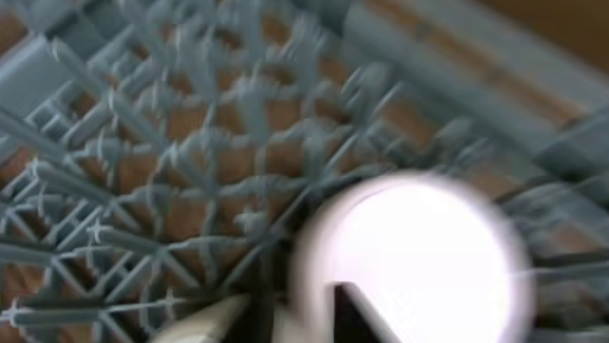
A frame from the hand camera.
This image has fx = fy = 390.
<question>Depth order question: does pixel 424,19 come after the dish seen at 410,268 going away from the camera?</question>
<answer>Yes</answer>
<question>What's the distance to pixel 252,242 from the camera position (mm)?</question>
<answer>265 mm</answer>
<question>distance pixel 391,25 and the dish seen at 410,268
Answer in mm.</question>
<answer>161 mm</answer>
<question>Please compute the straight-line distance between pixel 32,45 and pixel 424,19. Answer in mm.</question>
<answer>267 mm</answer>
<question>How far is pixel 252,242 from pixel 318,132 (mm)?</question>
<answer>92 mm</answer>
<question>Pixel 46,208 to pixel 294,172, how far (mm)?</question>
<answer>185 mm</answer>
